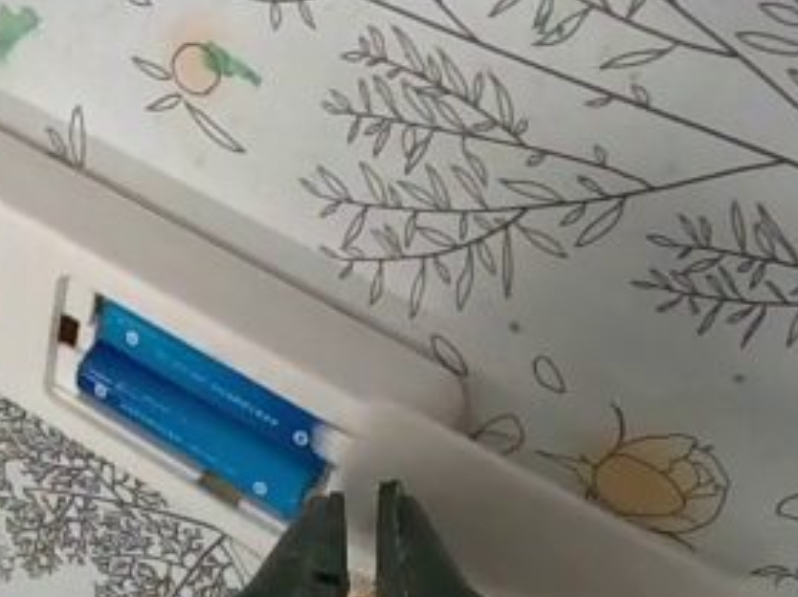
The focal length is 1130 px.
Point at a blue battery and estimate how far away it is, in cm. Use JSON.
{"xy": [213, 383], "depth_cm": 16.6}
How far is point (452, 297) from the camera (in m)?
0.16
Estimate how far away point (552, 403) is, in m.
0.16
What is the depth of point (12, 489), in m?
0.23
